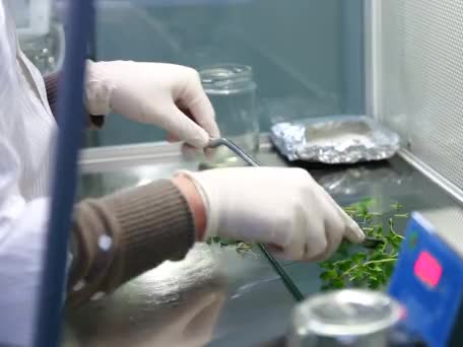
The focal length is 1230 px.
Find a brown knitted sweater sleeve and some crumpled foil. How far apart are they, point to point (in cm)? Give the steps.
Brown knitted sweater sleeve: at (126, 237), depth: about 97.4 cm
Crumpled foil: at (335, 139), depth: about 147.1 cm
Gap across the image: about 19.9 cm
Depth gap = 147.1 - 97.4 = 49.7 cm
Total distance = sqrt(gap across the image^2 + depth gap^2) = sqrt(19.9^2 + 49.7^2) = 53.5 cm
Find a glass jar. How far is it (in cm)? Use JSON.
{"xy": [233, 108], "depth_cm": 148.7}
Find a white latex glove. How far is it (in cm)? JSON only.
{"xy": [273, 210], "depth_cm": 102.7}
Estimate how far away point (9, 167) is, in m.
1.030
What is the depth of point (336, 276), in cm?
105.6
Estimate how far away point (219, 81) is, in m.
1.485
